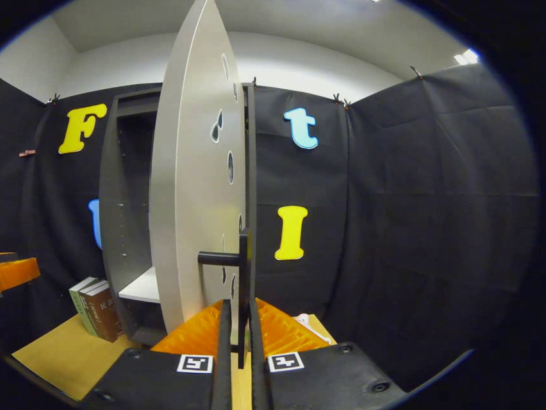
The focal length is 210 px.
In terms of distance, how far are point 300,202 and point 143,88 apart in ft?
3.744

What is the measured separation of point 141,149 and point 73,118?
75.8 cm

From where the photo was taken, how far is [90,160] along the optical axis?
2.245ft

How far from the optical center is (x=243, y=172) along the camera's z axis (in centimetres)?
42.3

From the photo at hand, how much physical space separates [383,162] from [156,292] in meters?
1.157

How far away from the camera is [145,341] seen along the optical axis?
39.6 cm

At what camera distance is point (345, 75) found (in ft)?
4.269

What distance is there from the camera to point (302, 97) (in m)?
1.112

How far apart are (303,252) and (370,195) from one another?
0.512 meters

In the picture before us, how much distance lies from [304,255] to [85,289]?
3.489ft

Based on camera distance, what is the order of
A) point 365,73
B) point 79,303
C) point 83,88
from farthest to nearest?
point 365,73, point 83,88, point 79,303

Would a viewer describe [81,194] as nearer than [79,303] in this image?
No

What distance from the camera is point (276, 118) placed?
1.036 meters

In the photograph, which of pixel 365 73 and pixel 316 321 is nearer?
pixel 316 321

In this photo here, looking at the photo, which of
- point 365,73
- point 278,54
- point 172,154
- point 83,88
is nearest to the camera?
point 172,154

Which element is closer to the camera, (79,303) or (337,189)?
(79,303)

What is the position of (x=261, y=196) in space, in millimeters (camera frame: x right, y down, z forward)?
(-58, -50, 1014)

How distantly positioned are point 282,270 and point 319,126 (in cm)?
95.6

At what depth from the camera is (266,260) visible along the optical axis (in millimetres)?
1037

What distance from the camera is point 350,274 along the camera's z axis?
1103 millimetres

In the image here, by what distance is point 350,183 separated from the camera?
1176 mm

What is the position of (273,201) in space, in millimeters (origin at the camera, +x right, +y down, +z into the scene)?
(6, -22, 1039)

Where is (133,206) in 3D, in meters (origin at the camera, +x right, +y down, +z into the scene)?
(-0.405, 0.006, 0.499)
